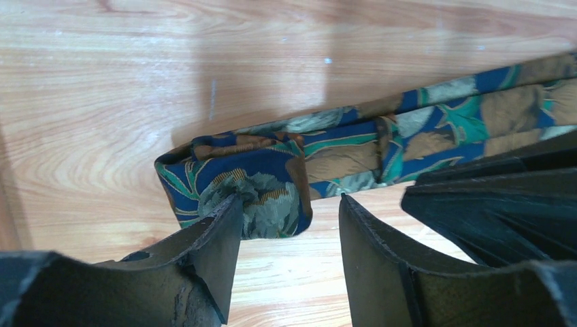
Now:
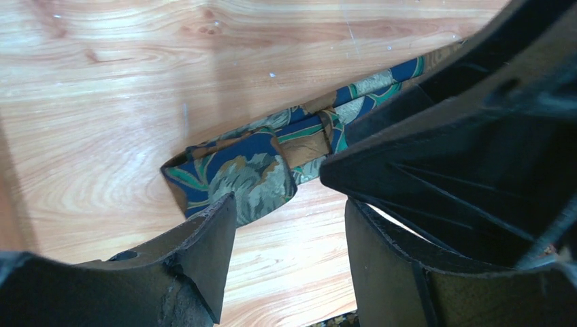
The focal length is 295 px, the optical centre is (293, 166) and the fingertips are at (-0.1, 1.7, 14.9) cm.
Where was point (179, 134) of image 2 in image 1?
[203, 117]
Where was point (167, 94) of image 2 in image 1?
[194, 66]
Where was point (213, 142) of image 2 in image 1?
[238, 135]
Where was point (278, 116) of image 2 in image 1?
[326, 115]
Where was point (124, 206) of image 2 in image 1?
[128, 191]
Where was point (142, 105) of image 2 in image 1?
[162, 75]
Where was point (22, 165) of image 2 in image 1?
[9, 127]
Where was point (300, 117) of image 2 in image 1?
[351, 120]
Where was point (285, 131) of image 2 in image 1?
[329, 134]
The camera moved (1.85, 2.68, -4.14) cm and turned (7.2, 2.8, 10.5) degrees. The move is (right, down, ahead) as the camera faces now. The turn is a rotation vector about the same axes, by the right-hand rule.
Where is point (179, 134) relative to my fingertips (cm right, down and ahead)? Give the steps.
Same point in image 1: (203, 117)
Lens distortion: small
With the camera's turn undone = (203, 117) rotated by (-7.2, -2.8, -10.5) degrees = (184, 172)
Parallax in y = 172 − 134 = 38 px
Pixels from centre = 172 − 166 = 6 px
Depth = (focal length × move down − pixels from centre × move ahead) ÷ parallax = (295 × 2.68 − 6 × (-4.14)) ÷ 38 = (790.6 − (-24.84)) ÷ 38 = 815.44 ÷ 38 = 21.5 cm
Right of the camera = (x − centre x) × depth ÷ focal length = (179 − 293) × 21.5 ÷ 295 = -8.3 cm
Down from the camera = (y − centre y) × depth ÷ focal length = (134 − 166) × 21.5 ÷ 295 = -2.3 cm
Offset = (right, down, depth) − fingertips = (-8.3, -2.3, 21.5) − (-0.1, 1.7, 14.9) = (-8.2, -4.0, 6.6) cm
Is that point where the fingertips would close? no
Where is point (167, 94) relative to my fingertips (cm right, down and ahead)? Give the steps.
Same point in image 1: (194, 66)
Lens distortion: small
With the camera's turn undone = (194, 66) rotated by (-7.2, -2.8, -10.5) degrees = (168, 125)
Parallax in y = 125 − 94 = 31 px
Pixels from centre = 125 − 166 = -41 px
Depth = (focal length × move down − pixels from centre × move ahead) ÷ parallax = (295 × 2.68 − (-41) × (-4.14)) ÷ 31 = (790.6 − 169.74) ÷ 31 = 620.86 ÷ 31 = 20.0 cm
Right of the camera = (x − centre x) × depth ÷ focal length = (167 − 293) × 20.0 ÷ 295 = -8.5 cm
Down from the camera = (y − centre y) × depth ÷ focal length = (94 − 166) × 20.0 ÷ 295 = -4.9 cm
Offset = (right, down, depth) − fingertips = (-8.5, -4.9, 20.0) − (-0.1, 1.7, 14.9) = (-8.4, -6.6, 5.1) cm
Is that point where the fingertips would close? no
